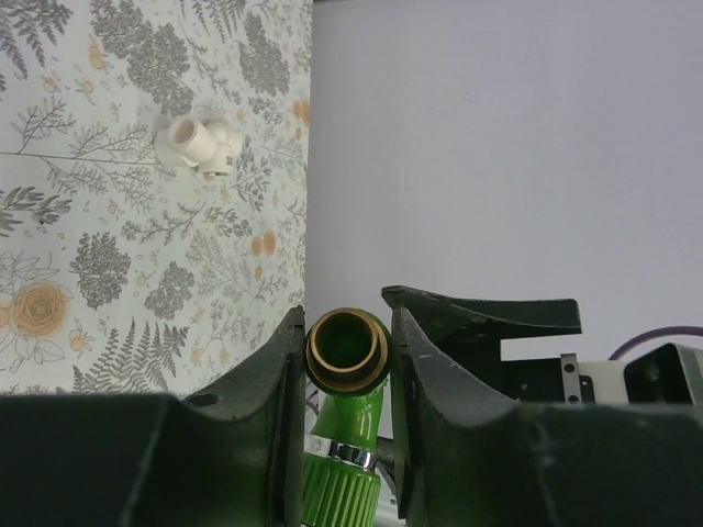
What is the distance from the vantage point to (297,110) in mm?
722

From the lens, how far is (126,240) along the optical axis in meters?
0.381

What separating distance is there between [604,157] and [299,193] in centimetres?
51.4

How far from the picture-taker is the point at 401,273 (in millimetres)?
802

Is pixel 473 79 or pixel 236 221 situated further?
pixel 473 79

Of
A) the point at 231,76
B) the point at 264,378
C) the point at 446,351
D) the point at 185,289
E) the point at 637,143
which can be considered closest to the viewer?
the point at 264,378

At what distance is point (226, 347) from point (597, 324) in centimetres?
59.7

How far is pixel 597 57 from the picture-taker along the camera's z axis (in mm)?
702

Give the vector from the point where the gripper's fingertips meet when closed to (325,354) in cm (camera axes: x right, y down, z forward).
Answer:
(-0.8, 0.8, -1.5)

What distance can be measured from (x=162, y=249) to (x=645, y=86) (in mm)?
759

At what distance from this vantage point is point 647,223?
2.275 ft

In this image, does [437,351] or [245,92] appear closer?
[437,351]

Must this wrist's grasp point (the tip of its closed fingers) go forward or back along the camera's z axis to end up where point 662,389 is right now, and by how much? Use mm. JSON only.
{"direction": "forward", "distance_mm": 78}

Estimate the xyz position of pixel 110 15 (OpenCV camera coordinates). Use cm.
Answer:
(-20.6, -20.7, 35.3)

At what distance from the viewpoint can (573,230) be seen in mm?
723

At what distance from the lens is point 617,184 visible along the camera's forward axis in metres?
0.703

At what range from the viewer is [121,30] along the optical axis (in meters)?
0.365

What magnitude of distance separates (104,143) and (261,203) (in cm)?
27.3

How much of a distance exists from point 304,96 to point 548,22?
0.431 m

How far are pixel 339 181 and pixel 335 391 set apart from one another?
2.373 feet

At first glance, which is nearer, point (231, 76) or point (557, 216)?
point (231, 76)

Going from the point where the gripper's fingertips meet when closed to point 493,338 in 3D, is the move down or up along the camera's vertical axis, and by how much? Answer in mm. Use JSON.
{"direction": "down", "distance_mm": 27}

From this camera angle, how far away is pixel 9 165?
0.282 metres

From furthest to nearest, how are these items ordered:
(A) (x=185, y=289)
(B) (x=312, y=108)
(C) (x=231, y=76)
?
(B) (x=312, y=108) > (C) (x=231, y=76) > (A) (x=185, y=289)

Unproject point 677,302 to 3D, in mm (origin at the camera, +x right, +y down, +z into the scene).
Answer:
(516, 61, 689)

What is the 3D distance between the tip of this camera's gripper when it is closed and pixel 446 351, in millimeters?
148

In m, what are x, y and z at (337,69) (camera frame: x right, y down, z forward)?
(-0.039, -0.370, 0.813)
